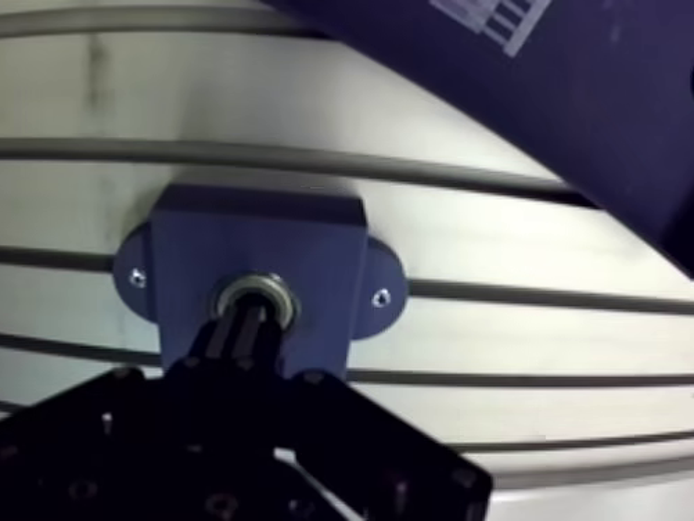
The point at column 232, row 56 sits 17 cm from the camera.
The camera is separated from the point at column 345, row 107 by 18 cm.
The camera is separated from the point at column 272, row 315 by 19 cm.
